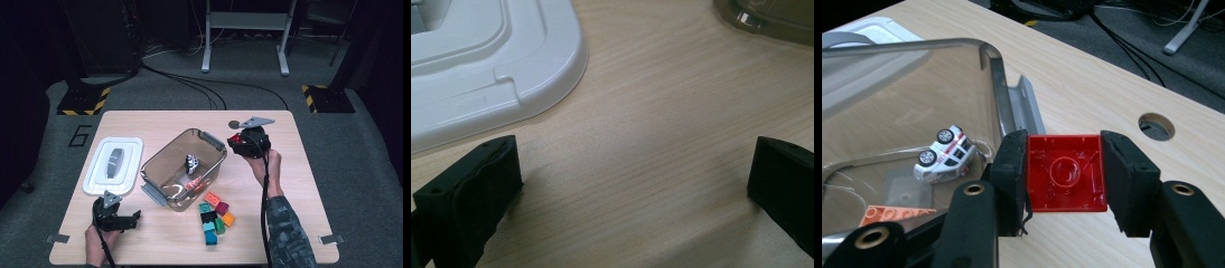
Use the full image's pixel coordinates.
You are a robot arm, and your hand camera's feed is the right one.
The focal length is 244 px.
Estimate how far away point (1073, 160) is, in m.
0.098
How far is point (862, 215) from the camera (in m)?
0.243
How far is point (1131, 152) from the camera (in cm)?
8.2
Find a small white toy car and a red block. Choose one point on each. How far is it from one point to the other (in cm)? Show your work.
Small white toy car: pixel (944, 154), depth ≈ 23.9 cm
Red block: pixel (1065, 172), depth ≈ 9.9 cm
Offset across the image ≈ 10.6 cm
Depth offset = 23.9 − 9.9 = 14.0 cm
Distance = √(offset across the image² + depth offset²) = √(10.6² + 14.0²) = 17.6 cm
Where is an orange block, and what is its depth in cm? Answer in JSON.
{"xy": [898, 215], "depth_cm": 22.2}
